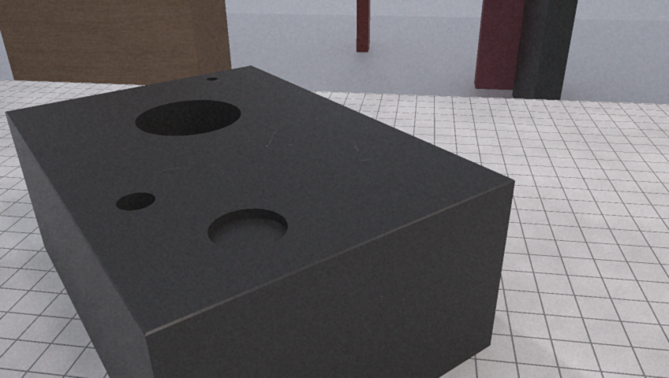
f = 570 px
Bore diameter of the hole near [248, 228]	2.4 cm
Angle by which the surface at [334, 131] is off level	0 degrees
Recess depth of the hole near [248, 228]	0.3 cm
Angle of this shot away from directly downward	63 degrees
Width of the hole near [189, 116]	4.7 cm
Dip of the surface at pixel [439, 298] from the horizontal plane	90 degrees
